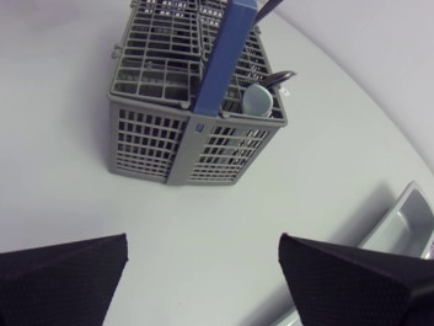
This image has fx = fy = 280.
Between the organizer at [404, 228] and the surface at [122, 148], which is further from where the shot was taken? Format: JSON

{"result": "organizer at [404, 228]"}

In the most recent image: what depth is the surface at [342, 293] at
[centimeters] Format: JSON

{"result_cm": 6.2}

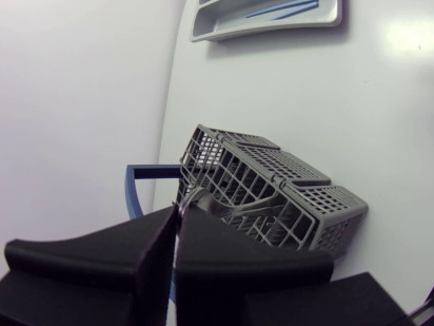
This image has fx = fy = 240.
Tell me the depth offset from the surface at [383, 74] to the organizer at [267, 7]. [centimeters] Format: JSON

{"result_cm": 14.8}

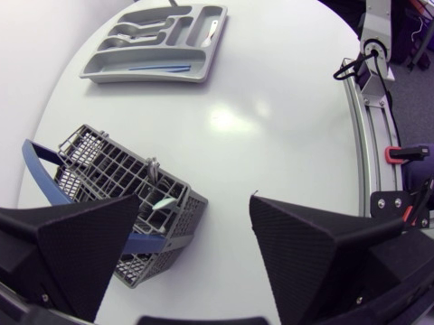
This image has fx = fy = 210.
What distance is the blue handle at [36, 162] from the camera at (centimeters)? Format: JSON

{"result_cm": 15.2}

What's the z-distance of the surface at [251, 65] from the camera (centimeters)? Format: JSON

{"result_cm": 40.1}

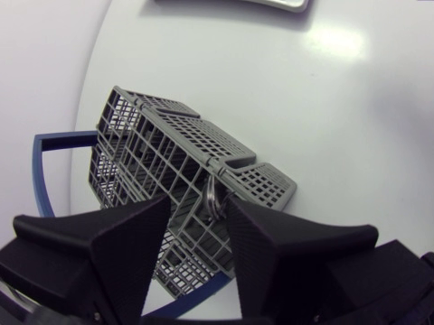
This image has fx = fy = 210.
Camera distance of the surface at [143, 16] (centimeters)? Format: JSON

{"result_cm": 34.3}

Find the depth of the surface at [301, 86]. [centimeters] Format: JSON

{"result_cm": 21.2}

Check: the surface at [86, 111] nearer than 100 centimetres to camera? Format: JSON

{"result": true}

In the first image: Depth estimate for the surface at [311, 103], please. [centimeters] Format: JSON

{"result_cm": 47.4}

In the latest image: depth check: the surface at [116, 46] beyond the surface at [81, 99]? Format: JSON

{"result": false}

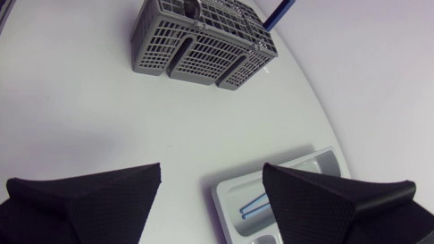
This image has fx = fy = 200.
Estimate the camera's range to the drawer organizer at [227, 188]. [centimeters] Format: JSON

{"result_cm": 25.4}

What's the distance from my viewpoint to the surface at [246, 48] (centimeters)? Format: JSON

{"result_cm": 30.0}

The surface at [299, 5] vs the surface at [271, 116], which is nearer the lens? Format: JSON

{"result": "surface at [271, 116]"}

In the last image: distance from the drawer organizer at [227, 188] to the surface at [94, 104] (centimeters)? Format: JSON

{"result_cm": 20.6}

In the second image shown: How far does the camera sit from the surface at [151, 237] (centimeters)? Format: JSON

{"result_cm": 6.4}

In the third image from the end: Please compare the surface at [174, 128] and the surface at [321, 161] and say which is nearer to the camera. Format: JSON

{"result": "surface at [321, 161]"}

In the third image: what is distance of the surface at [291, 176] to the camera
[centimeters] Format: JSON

{"result_cm": 32.2}

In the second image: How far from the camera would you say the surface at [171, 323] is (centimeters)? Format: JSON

{"result_cm": 61.0}

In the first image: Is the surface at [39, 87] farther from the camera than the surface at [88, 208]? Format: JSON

{"result": true}

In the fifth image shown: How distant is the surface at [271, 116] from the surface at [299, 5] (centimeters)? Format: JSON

{"result_cm": 55.5}

